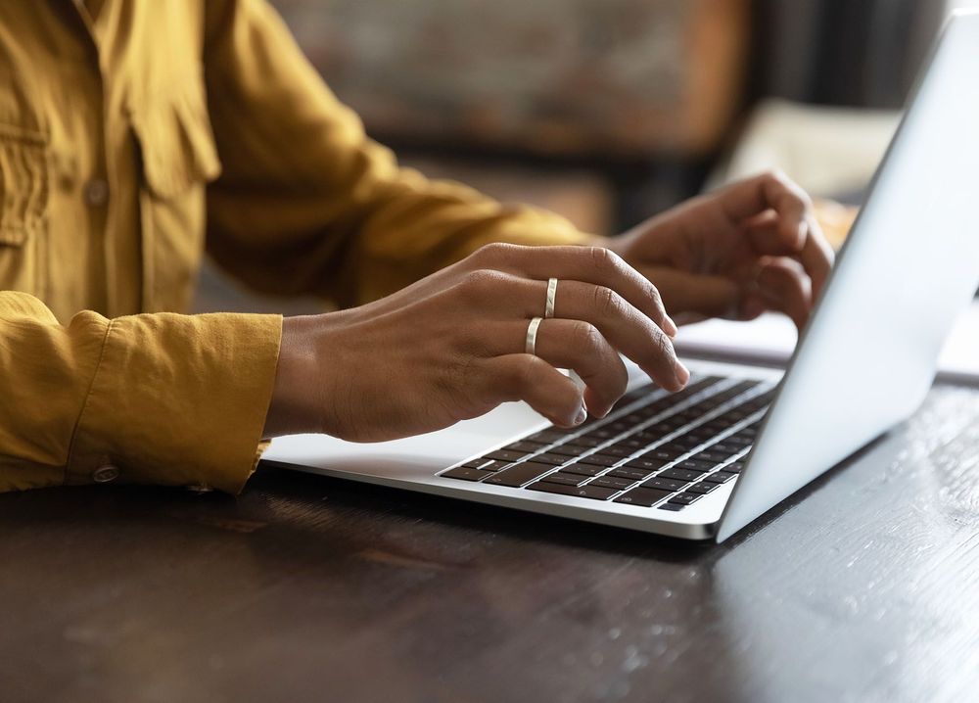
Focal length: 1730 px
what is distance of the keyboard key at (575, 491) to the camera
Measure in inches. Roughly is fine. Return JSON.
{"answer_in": 29}
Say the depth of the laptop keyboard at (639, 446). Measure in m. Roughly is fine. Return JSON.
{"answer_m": 0.80}
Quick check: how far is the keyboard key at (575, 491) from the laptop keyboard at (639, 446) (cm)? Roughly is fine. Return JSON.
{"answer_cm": 9}
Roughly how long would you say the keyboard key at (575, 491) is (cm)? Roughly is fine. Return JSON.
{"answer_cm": 4}
